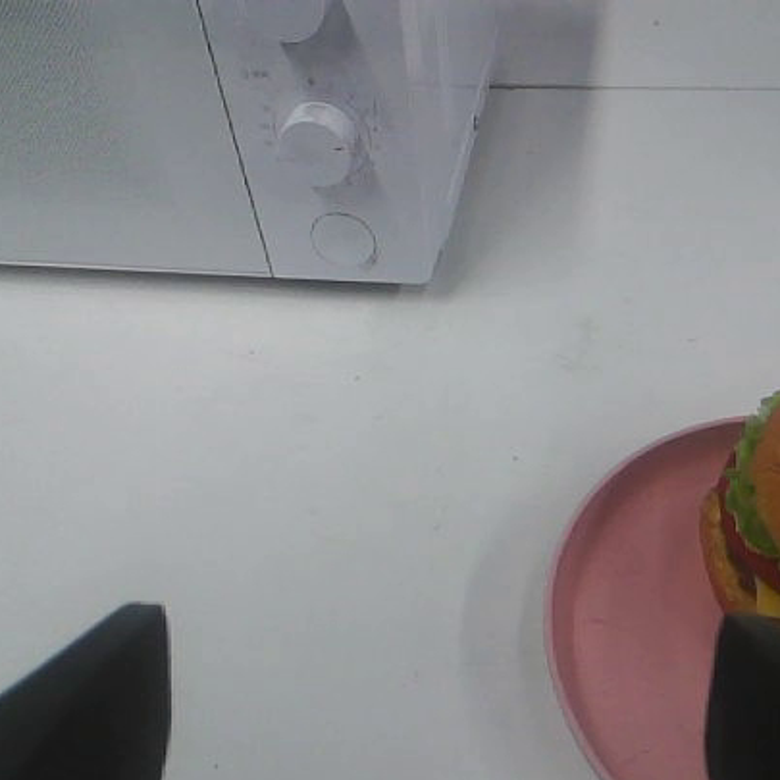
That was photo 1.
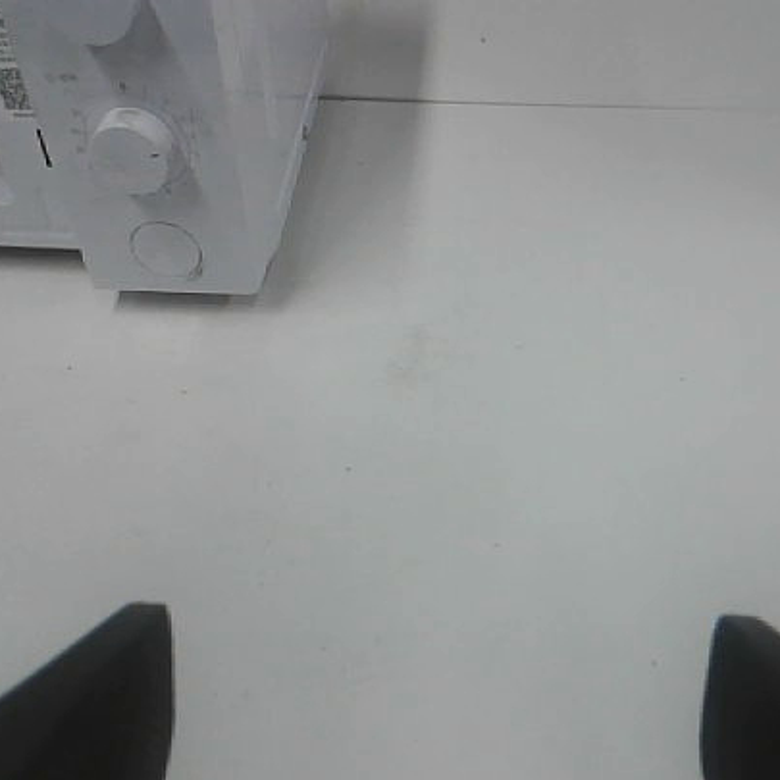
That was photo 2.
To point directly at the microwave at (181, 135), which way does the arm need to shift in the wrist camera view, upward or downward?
up
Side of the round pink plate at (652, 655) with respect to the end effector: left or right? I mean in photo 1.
right
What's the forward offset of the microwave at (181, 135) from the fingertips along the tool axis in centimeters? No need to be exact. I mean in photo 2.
38
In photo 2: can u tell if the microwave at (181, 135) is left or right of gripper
left
